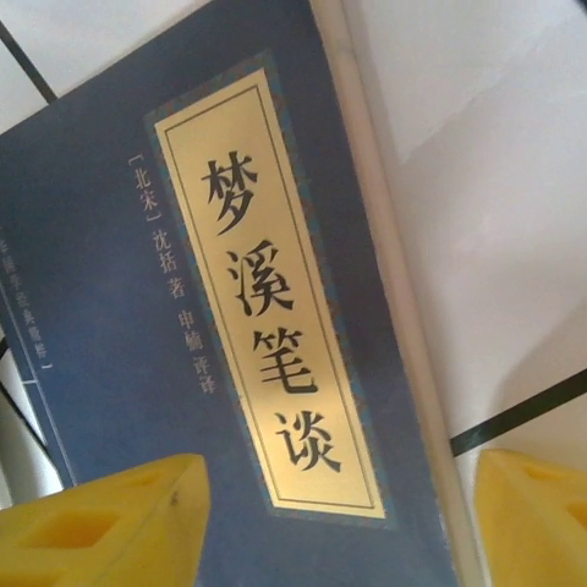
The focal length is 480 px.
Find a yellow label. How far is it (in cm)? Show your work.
Location: (223, 146)
Endpoints: (209, 96), (327, 511)
Size in pixels = sqrt((327 - 209)^2 + (511 - 96)^2) = 431 px
True size: about 9.7 cm
Depth = focal length * true size / size in pixels = 480 * 9.7 / 431 = 10.8 cm
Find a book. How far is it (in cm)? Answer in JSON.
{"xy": [171, 229], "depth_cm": 11.3}
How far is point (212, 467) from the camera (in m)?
0.13
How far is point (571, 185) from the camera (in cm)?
8.1
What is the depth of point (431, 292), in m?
0.10
